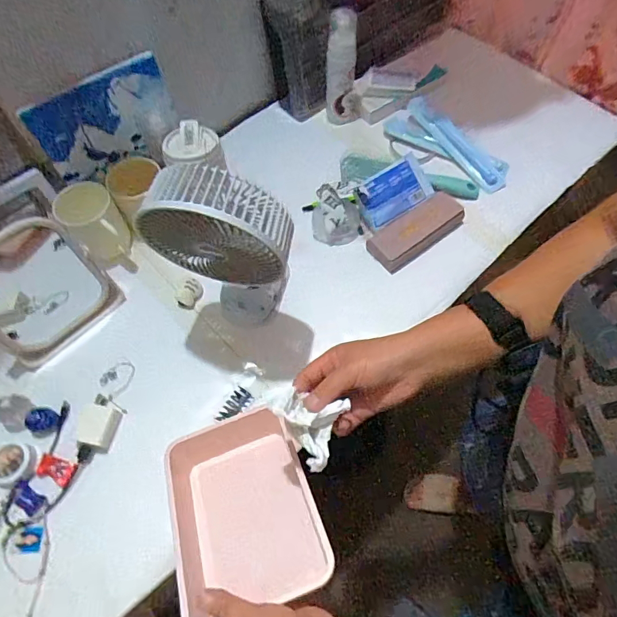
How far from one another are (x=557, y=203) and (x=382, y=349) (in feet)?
1.742

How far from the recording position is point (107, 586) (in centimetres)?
51.4

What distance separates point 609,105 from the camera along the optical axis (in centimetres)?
86.0

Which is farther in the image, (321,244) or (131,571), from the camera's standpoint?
(321,244)

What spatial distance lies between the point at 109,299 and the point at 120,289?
0.023 metres

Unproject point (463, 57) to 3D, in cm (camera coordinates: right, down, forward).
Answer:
(34.5, -55.9, 98.4)

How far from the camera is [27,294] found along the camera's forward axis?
0.746 meters

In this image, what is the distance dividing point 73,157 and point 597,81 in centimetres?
95.3

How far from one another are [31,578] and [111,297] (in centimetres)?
37.0

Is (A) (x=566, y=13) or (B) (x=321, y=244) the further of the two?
(A) (x=566, y=13)

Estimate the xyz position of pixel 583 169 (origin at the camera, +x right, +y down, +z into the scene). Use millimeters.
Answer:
(514, -260, 826)

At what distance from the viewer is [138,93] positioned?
69.9 cm

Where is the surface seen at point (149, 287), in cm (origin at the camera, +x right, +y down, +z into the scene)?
(-25.9, -3.4, 72.1)

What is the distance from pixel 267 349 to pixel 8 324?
0.448 m

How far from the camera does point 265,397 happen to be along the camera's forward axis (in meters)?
0.606

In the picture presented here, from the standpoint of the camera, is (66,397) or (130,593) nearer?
(130,593)

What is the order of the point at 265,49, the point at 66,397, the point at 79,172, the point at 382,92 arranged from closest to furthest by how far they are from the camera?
the point at 66,397, the point at 79,172, the point at 265,49, the point at 382,92

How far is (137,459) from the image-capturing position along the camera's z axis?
0.586m

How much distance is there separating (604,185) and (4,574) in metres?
1.037

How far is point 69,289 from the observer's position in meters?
0.739

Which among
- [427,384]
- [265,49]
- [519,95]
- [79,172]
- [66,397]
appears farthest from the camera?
[519,95]

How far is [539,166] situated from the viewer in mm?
815

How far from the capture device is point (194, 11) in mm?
601
